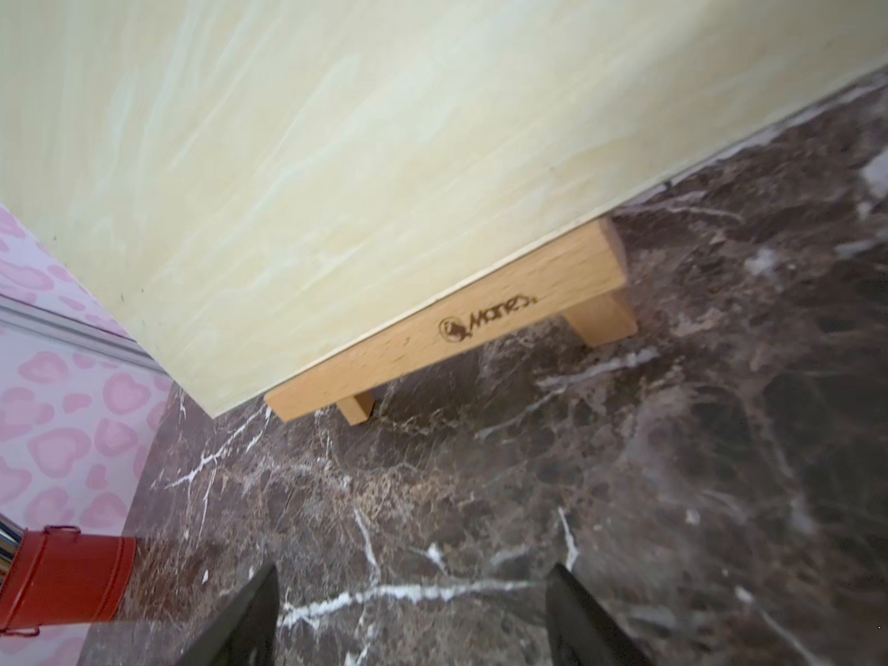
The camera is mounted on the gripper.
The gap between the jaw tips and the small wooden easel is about 8cm.
